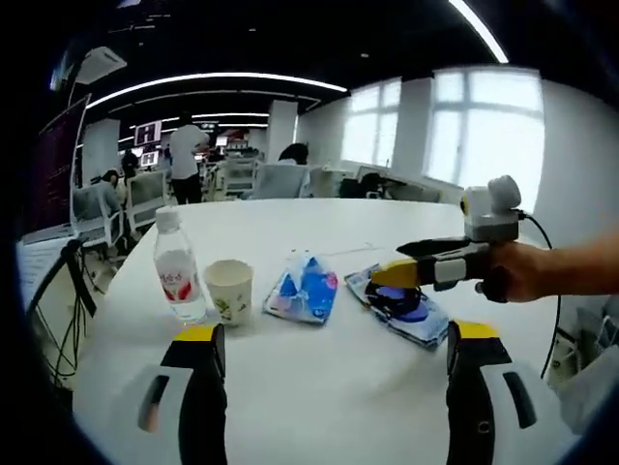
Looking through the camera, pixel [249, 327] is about 26.4 cm away.
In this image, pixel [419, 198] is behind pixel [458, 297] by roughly 204.4 cm.
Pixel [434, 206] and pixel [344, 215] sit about 91.1 cm from each other.
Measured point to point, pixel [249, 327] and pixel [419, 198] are 258.1 cm apart.
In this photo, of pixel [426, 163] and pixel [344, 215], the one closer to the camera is pixel [344, 215].
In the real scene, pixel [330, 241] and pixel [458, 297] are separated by 37.2 cm, point to point.
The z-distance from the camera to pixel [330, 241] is 58.2 cm.
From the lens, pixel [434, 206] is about 138.2 cm away.
